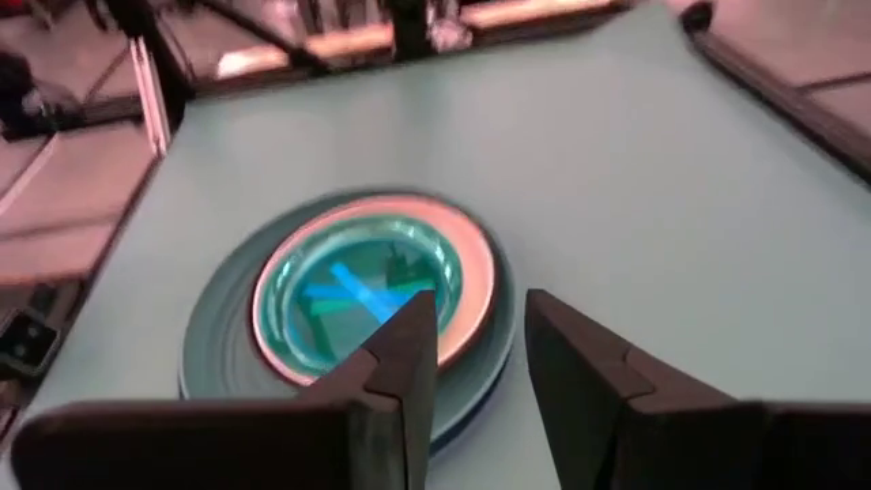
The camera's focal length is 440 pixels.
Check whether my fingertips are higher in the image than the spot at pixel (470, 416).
Yes.
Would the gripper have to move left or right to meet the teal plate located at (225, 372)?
left
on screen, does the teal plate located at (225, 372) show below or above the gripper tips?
Below.
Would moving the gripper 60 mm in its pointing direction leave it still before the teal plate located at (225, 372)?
Yes.
